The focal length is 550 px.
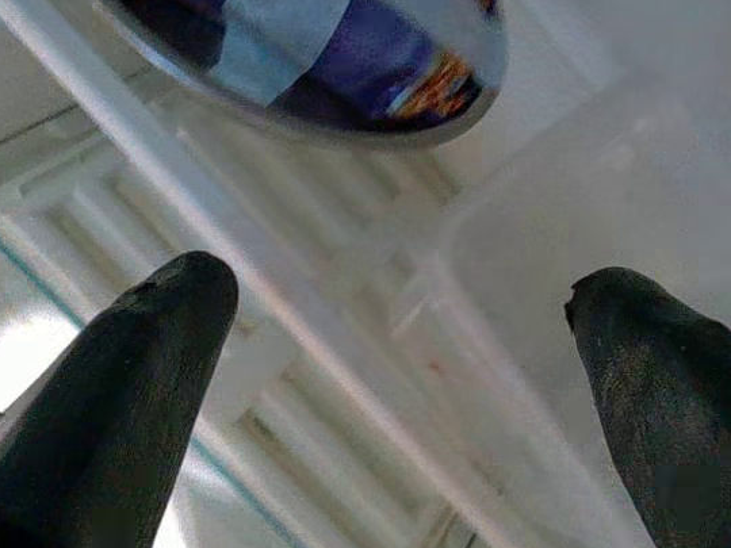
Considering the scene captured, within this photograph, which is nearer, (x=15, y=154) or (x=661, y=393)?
(x=661, y=393)

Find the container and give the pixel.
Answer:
(312, 27)

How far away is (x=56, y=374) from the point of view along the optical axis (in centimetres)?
6.3

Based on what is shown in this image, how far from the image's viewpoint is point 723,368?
0.228 ft

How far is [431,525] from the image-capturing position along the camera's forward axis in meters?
0.315

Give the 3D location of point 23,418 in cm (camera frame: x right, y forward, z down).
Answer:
(-3.7, 5.8, 1.6)

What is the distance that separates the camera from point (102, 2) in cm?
11.4

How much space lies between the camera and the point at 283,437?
0.954 ft

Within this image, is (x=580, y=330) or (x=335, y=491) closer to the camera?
(x=580, y=330)

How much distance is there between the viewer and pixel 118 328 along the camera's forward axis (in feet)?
0.231

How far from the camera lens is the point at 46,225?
268 mm

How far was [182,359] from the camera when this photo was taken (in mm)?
79

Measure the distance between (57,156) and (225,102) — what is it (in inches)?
8.23

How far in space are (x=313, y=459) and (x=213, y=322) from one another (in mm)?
222

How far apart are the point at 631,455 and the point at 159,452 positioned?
6.9 centimetres

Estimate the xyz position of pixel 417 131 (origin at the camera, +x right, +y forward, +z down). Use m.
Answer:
(0.014, 0.148, -0.039)

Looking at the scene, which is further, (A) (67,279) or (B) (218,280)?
(A) (67,279)

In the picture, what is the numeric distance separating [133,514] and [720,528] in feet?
0.231
